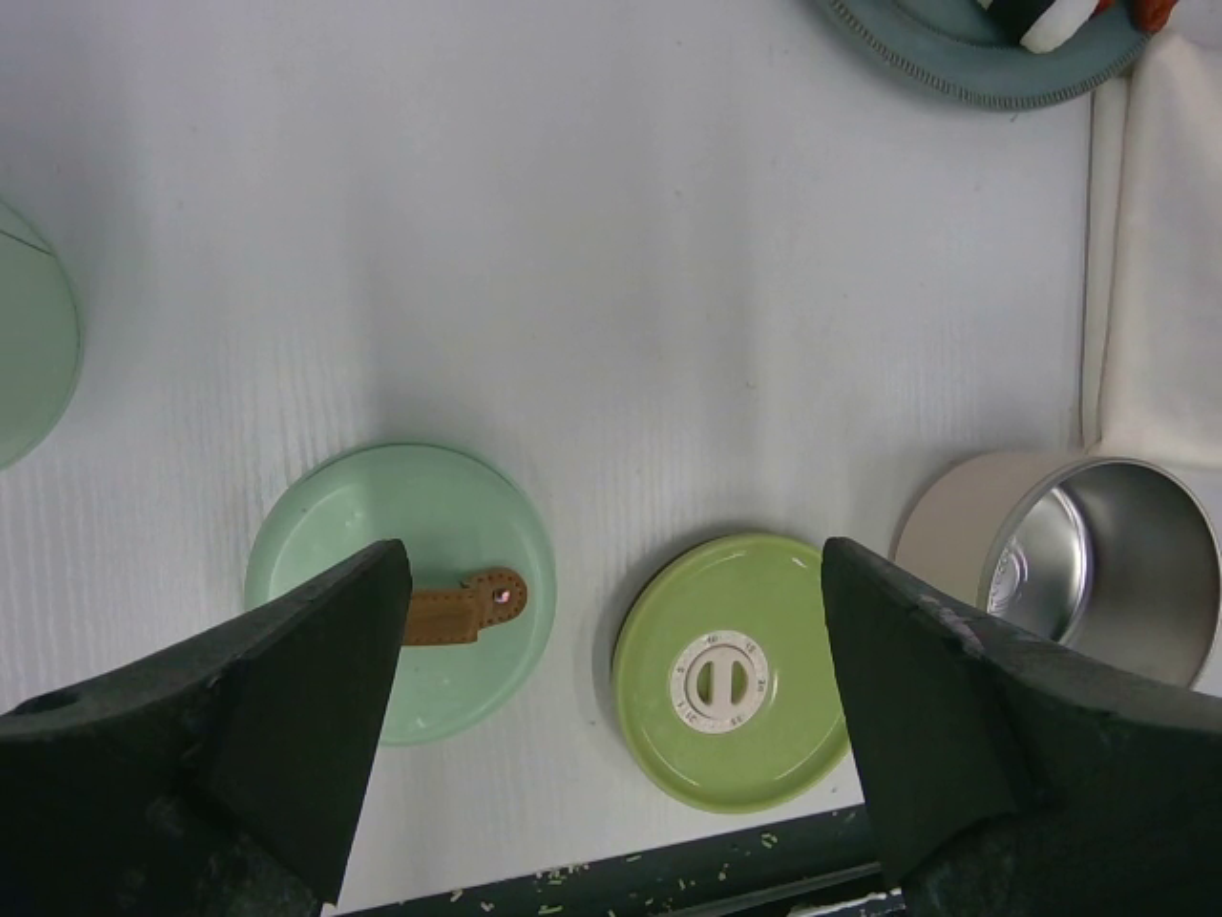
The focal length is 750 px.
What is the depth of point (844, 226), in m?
0.313
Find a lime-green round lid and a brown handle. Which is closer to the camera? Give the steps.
Lime-green round lid: at (728, 698), depth: about 30.2 cm
Brown handle: at (443, 616), depth: about 24.5 cm
Comparison: 24.5 < 30.2
Answer: brown handle
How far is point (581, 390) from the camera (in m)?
0.288
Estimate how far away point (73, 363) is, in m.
0.240
